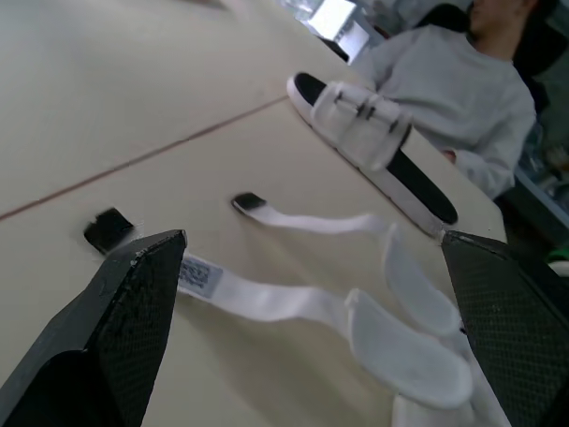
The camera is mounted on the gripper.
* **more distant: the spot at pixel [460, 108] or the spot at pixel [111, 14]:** The spot at pixel [460, 108].
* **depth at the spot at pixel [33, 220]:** 16.5 centimetres.
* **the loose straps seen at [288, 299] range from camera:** 18.8 centimetres.
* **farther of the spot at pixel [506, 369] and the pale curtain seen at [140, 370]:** No pale curtain visible.
